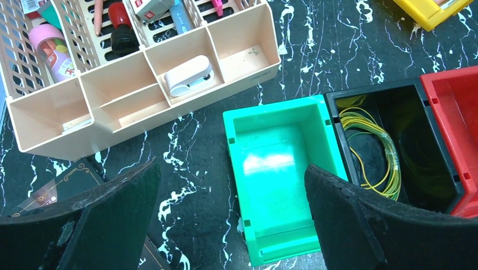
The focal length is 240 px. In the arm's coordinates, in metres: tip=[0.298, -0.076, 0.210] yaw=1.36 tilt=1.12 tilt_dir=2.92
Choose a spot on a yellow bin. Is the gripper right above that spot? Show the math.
Yellow bin: at (429, 13)
Spot straight below the gripper: (230, 184)
Offset right in the picture ~ 0.293 m
Offset up in the picture ~ 0.245 m
Picture right, in the arm's axes = (cos(yaw), sin(yaw)) = (cos(1.36), sin(1.36)) = (0.209, 0.978)
Picture up, in the arm's axes = (-sin(yaw), cos(yaw)) = (-0.978, 0.209)
Move = offset right * picture right + offset up * picture up = 0.293 * (0.209, 0.978) + 0.245 * (-0.978, 0.209) = (-0.178, 0.338) m
Target = tip + move = (0.298, -0.076) + (-0.178, 0.338) = (0.120, 0.262) m
Length of the move = sqrt((-0.178)**2 + 0.338**2) = 0.382 m
Lined up (within 0.02 m)? 0.382 >= 0.02, so no
